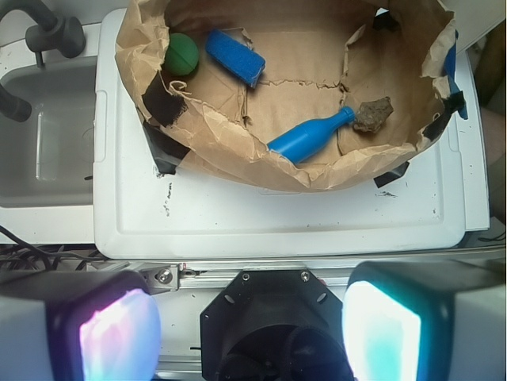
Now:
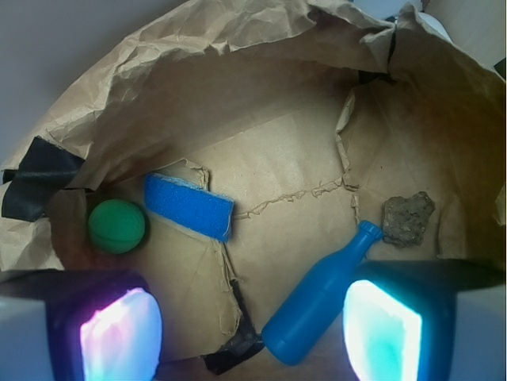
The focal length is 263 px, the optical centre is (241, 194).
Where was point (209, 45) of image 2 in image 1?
out of view
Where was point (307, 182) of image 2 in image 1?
[316, 77]
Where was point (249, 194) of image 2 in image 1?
[274, 71]
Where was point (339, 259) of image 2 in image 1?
[321, 121]
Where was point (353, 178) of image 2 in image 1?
[346, 82]
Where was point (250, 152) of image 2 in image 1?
[285, 45]
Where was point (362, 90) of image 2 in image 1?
[372, 32]
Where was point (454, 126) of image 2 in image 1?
[420, 64]
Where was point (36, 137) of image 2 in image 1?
out of view
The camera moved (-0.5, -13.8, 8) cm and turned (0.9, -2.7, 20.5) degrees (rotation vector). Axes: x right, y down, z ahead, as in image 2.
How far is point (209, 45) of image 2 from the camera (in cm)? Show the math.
Same point in image 1: out of view, so can't triangulate
Depth ≈ 12.7 cm
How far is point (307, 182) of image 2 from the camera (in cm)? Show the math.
Same point in image 1: (316, 77)
Lens distortion: small
Without the rotation = (316, 77) rotated by (-0.9, 2.7, -20.5) degrees = (283, 60)
Shift in y = 60 − 182 = -122 px
Pixels from centre = 60 − 194 = -134 px
Depth = (focal length × move down − pixels from centre × move ahead) / shift = (263 × (-13.8) − (-134) × 8) / (-122) = (-3629.4 − (-1072)) / (-122) = -2557.4 / (-122) = 21.0 cm
